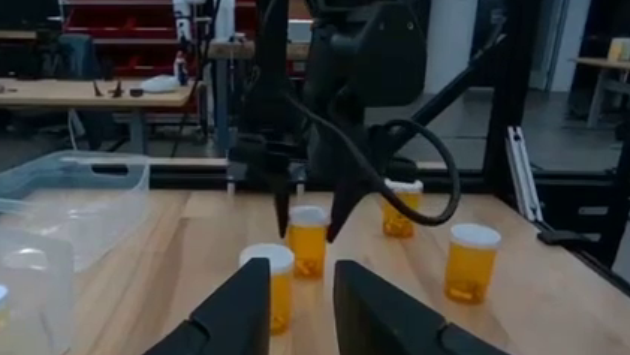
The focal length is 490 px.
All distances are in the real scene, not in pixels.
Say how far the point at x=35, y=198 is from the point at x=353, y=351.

~70.1 centimetres

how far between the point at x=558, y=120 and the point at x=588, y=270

~529.1 centimetres

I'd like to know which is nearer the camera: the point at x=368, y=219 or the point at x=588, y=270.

The point at x=588, y=270

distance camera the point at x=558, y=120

~531.7 centimetres

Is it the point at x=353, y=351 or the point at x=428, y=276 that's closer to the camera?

The point at x=353, y=351

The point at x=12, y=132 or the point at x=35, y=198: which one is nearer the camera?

The point at x=35, y=198

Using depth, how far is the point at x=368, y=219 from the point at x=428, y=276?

~16.5 centimetres

